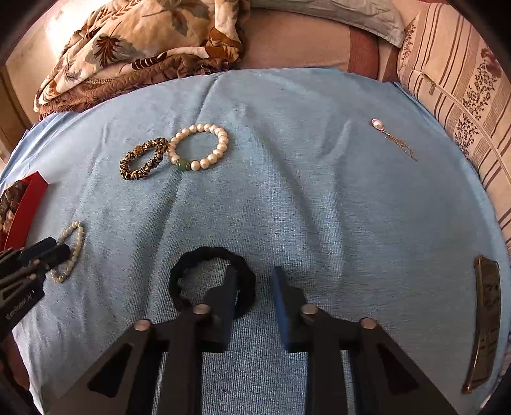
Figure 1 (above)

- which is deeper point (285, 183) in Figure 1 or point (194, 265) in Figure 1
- Point (285, 183) in Figure 1 is farther.
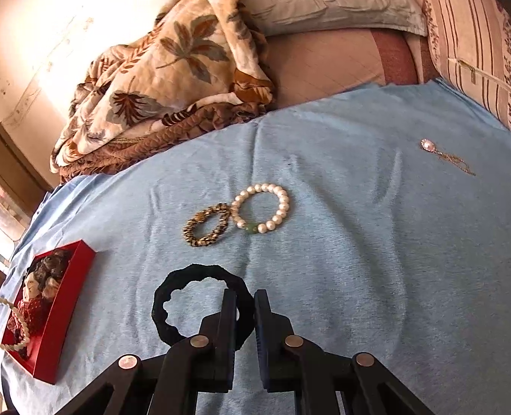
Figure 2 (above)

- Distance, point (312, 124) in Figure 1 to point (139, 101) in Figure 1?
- About 30.7 centimetres apart.
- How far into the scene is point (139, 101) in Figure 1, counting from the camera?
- About 26.9 centimetres from the camera.
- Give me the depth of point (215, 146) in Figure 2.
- 40.0 centimetres, roughly.
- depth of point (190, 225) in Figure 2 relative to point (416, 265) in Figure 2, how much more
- Depth difference is 11.9 centimetres.
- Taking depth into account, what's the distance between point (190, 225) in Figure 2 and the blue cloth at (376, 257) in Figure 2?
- 20.4 centimetres
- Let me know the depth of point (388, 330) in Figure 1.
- About 9.6 centimetres.
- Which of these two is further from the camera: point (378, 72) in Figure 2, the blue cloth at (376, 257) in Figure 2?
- Point (378, 72) in Figure 2.
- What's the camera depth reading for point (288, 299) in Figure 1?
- It's roughly 8.7 centimetres from the lens.
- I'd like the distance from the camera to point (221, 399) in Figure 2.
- 12.4 centimetres.
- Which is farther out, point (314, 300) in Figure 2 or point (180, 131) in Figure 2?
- That would be point (180, 131) in Figure 2.
